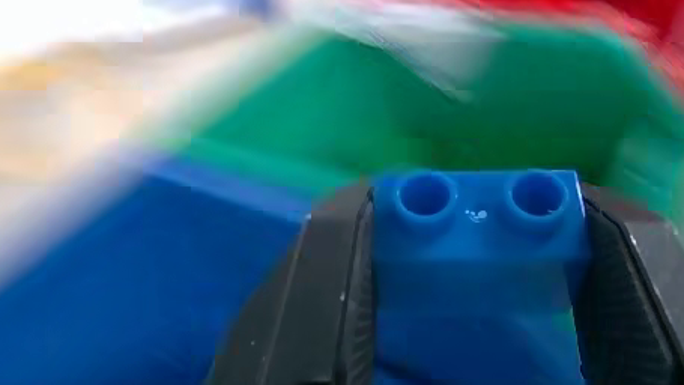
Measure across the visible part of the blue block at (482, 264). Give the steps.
Physical size ≈ 2.3 cm
Edges: (481, 174), (483, 314)
Apparent size = sqrt((483 - 481)^2 + (314 - 174)^2) = 140 px
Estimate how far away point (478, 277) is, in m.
0.088
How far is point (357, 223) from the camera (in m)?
0.081
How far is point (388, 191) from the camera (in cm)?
9.2
